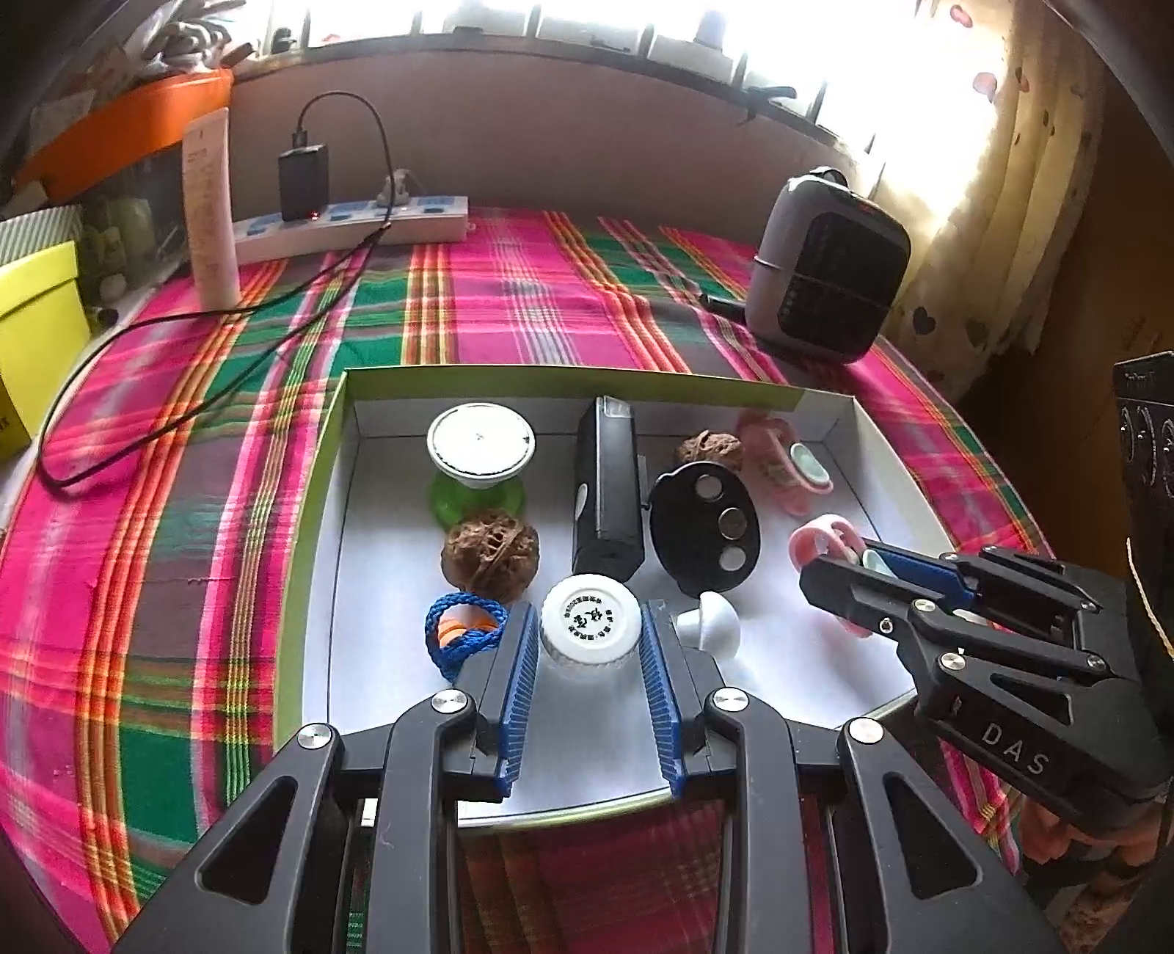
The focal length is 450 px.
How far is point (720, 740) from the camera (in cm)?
7.1
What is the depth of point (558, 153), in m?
0.428
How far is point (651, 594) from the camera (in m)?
0.151
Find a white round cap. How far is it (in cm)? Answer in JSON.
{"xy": [588, 610], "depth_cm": 11.5}
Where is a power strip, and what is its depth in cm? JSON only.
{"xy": [430, 216], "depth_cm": 30.1}
